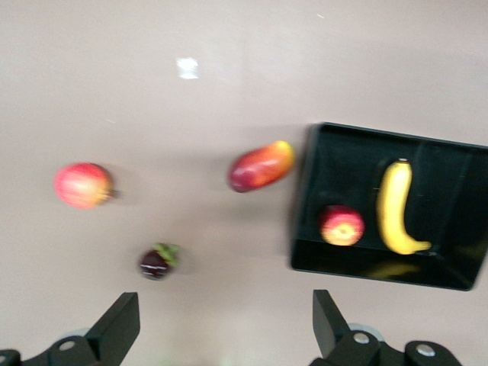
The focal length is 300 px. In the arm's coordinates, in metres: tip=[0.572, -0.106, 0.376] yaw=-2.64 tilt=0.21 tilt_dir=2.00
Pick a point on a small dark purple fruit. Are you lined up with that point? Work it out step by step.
Small dark purple fruit: at (155, 261)
Spot straight below the gripper: (242, 165)
Gap right in the image ≈ -0.162 m
Gap up in the image ≈ -0.177 m
Image right, in the arm's axes = (cos(yaw), sin(yaw)) = (cos(-2.64), sin(-2.64)) = (-0.877, -0.481)
Image up, in the arm's axes = (-sin(yaw), cos(yaw)) = (0.481, -0.877)
Move = gap right * image right + gap up * image up = -0.162 * (-0.877, -0.481) + (-0.177) * (0.481, -0.877) = (0.057, 0.233) m
Target = tip + move = (0.572, -0.106) + (0.057, 0.233) = (0.629, 0.127) m
Length of the move = sqrt(0.057^2 + 0.233^2) = 0.240 m
Lined up (within 0.02 m)? 0.240 >= 0.02, so no
